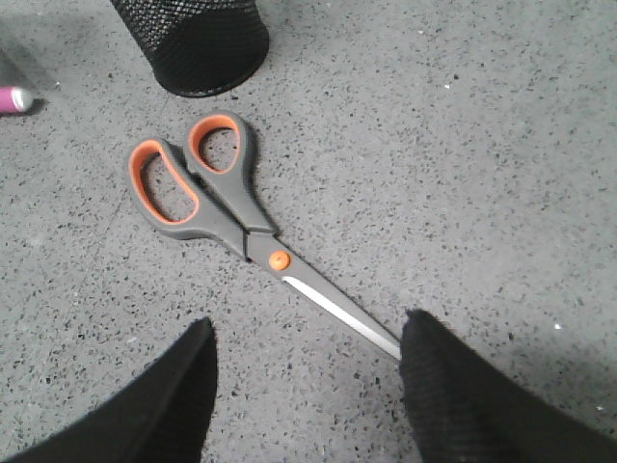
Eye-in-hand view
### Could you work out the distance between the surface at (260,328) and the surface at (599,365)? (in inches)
5.7 inches

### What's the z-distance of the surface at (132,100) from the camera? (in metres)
0.326 metres

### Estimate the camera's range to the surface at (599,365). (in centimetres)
19.1 centimetres

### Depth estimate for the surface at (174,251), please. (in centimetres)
25.9 centimetres

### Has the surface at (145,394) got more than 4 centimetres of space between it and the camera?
Yes

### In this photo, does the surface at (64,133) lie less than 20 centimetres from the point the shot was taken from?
No

